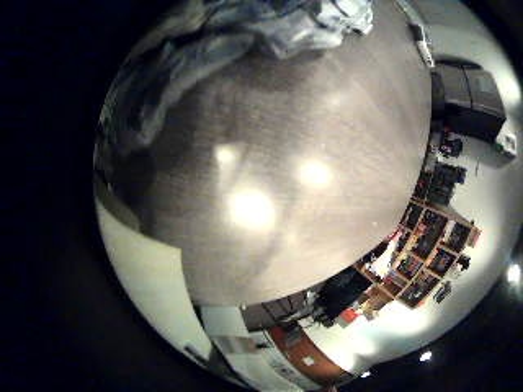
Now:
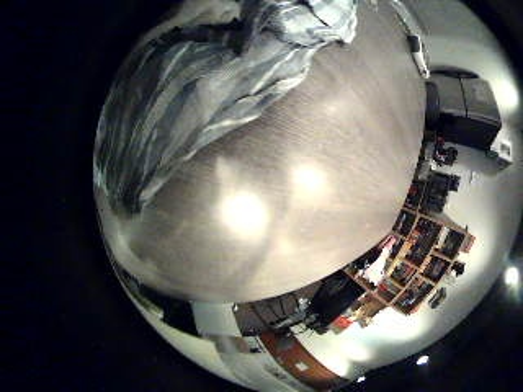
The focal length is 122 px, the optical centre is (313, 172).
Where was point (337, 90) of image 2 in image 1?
[342, 85]
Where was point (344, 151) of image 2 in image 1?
[349, 148]
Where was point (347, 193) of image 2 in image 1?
[353, 191]
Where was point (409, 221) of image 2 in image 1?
[415, 214]
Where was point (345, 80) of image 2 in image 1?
[349, 73]
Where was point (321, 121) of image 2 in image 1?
[325, 119]
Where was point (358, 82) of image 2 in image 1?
[363, 75]
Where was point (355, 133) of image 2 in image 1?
[360, 128]
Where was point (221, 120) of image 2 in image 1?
moved
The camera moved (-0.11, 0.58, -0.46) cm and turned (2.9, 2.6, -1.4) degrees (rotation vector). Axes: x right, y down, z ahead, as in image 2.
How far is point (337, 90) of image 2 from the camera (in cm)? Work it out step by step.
Same point in image 1: (342, 85)
Lens distortion: too large to triangulate
Depth ≈ 11.0 cm
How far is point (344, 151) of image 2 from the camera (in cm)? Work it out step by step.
Same point in image 1: (349, 148)
Lens distortion: small
Corrected for the turn = (349, 148) rotated by (-2.9, -2.6, 1.4) degrees = (343, 155)
Parallax in y = 155 - 151 = 4 px, too small to triangulate
Depth ≈ 13.5 cm
